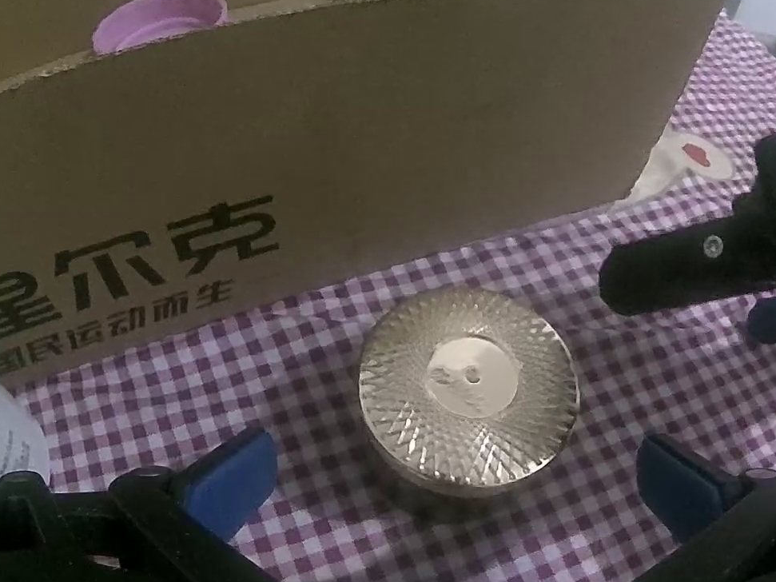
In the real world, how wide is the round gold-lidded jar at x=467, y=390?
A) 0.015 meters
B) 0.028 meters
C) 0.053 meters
C) 0.053 meters

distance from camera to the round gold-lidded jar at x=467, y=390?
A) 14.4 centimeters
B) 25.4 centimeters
A) 14.4 centimeters

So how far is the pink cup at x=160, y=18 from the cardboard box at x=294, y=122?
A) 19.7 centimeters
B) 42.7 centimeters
A) 19.7 centimeters

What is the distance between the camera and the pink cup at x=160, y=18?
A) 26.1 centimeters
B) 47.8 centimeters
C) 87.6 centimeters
A) 26.1 centimeters

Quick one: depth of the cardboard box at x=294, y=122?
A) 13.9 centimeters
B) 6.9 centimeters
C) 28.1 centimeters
A) 13.9 centimeters

